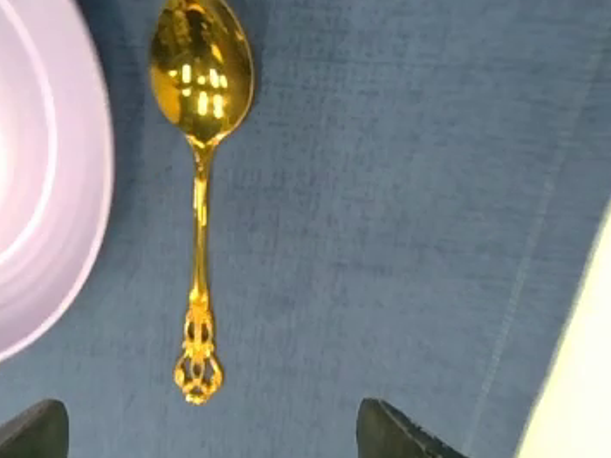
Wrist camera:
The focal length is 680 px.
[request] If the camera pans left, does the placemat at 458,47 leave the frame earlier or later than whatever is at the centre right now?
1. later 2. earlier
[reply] 2.
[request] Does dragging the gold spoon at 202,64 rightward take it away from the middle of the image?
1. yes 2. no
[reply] 2.
